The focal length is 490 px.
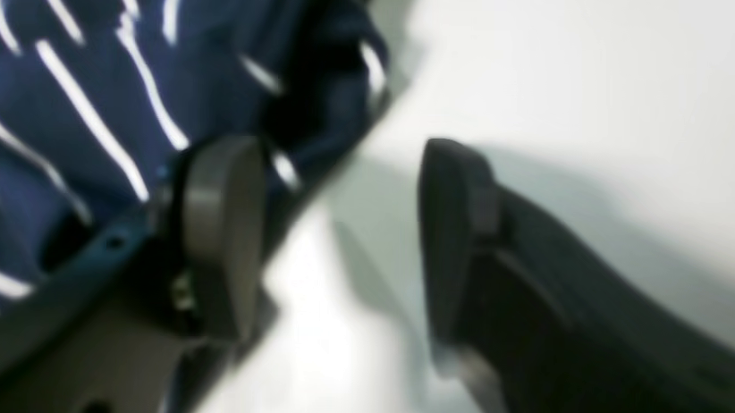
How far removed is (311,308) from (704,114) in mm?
97

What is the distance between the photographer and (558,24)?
0.112 m

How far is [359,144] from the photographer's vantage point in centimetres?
13.0

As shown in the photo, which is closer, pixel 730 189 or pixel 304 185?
pixel 730 189

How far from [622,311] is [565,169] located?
5.0cm

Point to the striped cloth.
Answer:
[30,58]

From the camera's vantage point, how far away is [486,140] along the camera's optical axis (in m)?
0.116

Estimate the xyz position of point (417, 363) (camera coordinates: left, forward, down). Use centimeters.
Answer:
(-1.1, 11.7, 3.7)

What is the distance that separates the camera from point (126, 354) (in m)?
0.074

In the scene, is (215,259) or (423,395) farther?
(423,395)

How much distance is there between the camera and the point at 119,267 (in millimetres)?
72

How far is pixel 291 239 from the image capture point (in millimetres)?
136

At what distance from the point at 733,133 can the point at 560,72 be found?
0.112 feet

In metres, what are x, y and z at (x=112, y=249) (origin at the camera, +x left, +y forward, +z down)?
(0.041, 0.077, 0.007)

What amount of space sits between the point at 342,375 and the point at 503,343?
2.25 inches

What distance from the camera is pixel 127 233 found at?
8.1 cm

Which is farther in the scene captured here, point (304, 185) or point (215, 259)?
point (304, 185)

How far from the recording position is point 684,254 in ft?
0.320
